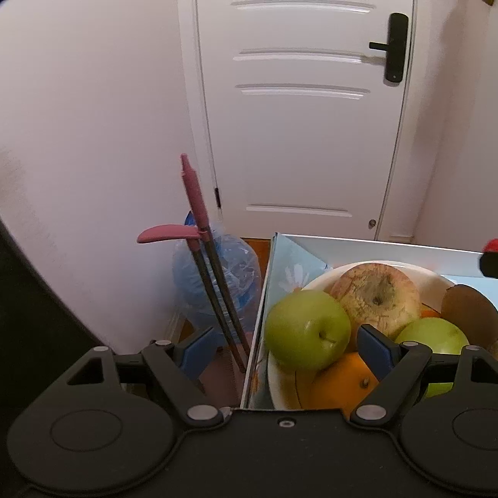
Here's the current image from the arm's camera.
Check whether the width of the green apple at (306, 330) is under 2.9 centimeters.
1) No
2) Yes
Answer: 1)
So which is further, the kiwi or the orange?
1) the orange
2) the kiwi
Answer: 2)
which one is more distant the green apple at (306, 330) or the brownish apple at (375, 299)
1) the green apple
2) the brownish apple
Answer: 2)
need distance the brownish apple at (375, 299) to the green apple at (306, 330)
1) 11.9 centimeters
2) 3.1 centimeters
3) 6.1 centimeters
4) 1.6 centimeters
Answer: 3)
